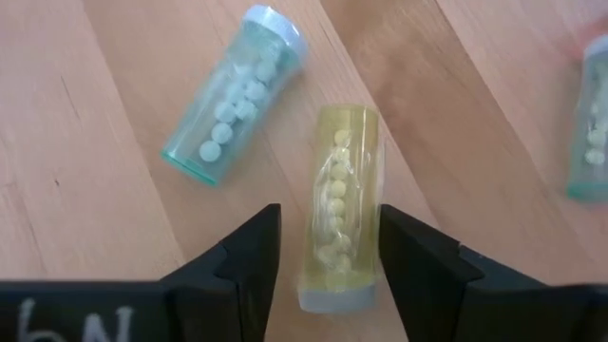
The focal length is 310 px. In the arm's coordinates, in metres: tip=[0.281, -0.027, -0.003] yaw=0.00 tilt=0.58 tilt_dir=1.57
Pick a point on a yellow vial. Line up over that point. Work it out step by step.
Yellow vial: pixel (339, 214)
Spot straight below the gripper: (334, 221)
Offset right in the image ≈ 0.002 m
Offset up in the image ≈ 0.002 m
Image right, in the arm's axes = (cos(yaw), sin(yaw)) = (cos(0.00), sin(0.00)) = (1.000, 0.000)
Image up, in the arm's axes = (-sin(yaw), cos(yaw)) = (0.000, 1.000)
Move = offset right × image right + offset up × image up = 0.002 × (1.000, 0.000) + 0.002 × (0.000, 1.000) = (0.002, 0.002) m
Goal = tip + move = (0.281, -0.027) + (0.002, 0.002) = (0.283, -0.025) m
Distance to move = √(0.002² + 0.002²) = 0.003 m
Lined up before moving (within 0.02 m)? 0.003 < 0.02, so yes
